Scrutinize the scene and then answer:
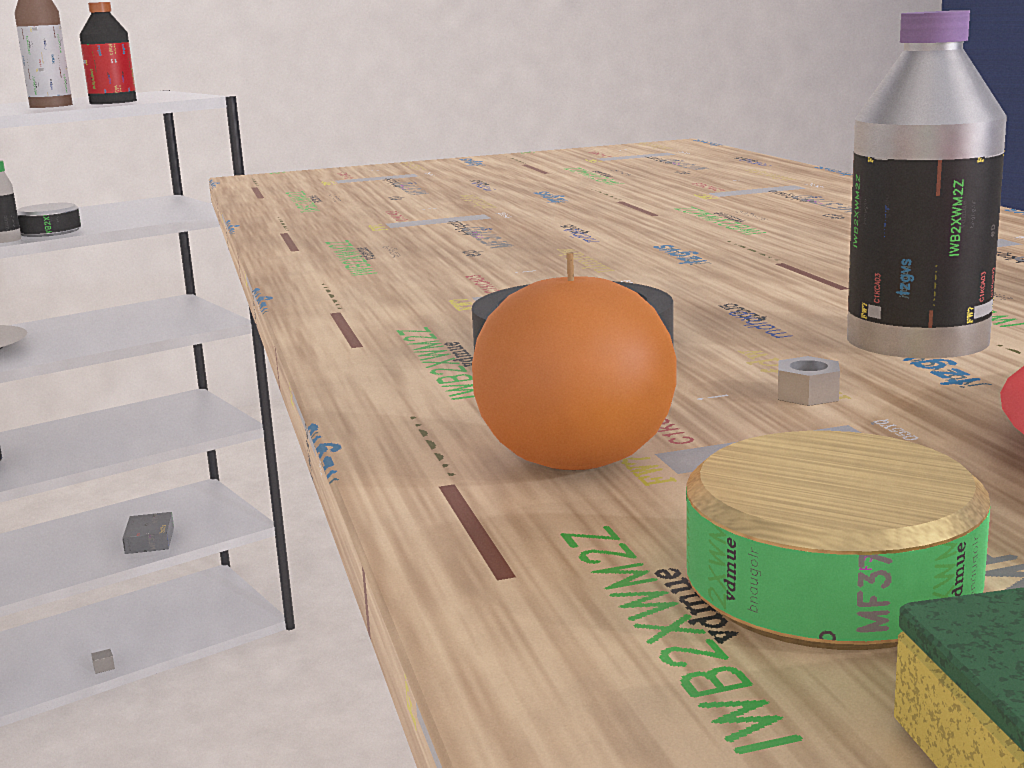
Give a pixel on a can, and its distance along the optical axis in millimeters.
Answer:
(832,535), 319 millimeters

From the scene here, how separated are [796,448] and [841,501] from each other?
0.042 metres

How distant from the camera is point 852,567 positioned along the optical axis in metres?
0.317

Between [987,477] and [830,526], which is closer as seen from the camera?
[830,526]

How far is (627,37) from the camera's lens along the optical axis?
3611 mm

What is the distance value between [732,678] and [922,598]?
0.179 feet

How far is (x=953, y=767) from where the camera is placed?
0.870 feet

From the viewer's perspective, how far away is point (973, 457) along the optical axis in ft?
1.498

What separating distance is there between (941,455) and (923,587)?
0.059 metres

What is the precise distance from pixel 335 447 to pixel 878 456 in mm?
225

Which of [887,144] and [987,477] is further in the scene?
[887,144]

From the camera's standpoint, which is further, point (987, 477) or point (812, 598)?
point (987, 477)

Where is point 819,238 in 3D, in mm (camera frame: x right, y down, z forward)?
(217, -103, 864)

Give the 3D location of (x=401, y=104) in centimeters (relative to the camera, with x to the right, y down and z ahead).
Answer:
(-29.2, -73.9, 323.5)

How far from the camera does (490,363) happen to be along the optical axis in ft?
1.444

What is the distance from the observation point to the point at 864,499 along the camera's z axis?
33.7cm

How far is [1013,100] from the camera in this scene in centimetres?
422.6

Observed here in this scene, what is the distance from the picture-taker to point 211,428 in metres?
1.920
